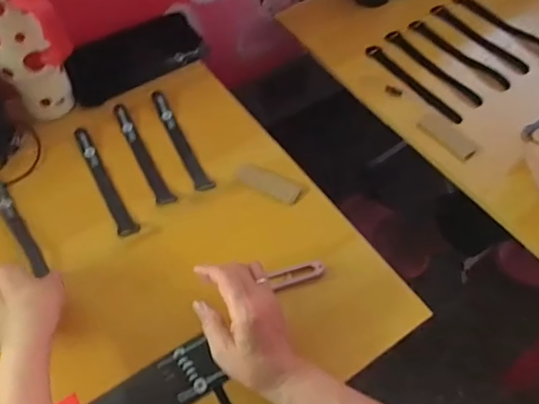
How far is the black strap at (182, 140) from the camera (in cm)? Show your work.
Edge pixels: (152, 93), (207, 189)
Real size ≈ 15.1 cm
Apparent size = √((207 - 152)² + (189 - 93)²) = 111 px
Focal length ≈ 500 px
Distance from the camera = focal length · real size / apparent size = 500 · 15.1 / 111 = 68.0 cm
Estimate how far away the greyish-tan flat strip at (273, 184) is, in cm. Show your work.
Edge pixels: (238, 169), (299, 197)
Real size ≈ 8.5 cm
Apparent size = √((299 - 238)² + (197 - 169)²) = 67 px
Distance from the camera = focal length · real size / apparent size = 500 · 8.5 / 67 = 63.4 cm
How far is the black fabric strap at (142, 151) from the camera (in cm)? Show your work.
Edge pixels: (114, 108), (168, 203)
Real size ≈ 14.7 cm
Apparent size = √((168 - 114)² + (203 - 108)²) = 109 px
Distance from the camera = focal length · real size / apparent size = 500 · 14.7 / 109 = 67.4 cm
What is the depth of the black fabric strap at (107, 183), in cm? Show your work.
Edge pixels: (74, 131), (131, 234)
Real size ≈ 15.2 cm
Apparent size = √((131 - 74)² + (234 - 131)²) = 118 px
Distance from the camera = focal length · real size / apparent size = 500 · 15.2 / 118 = 64.4 cm
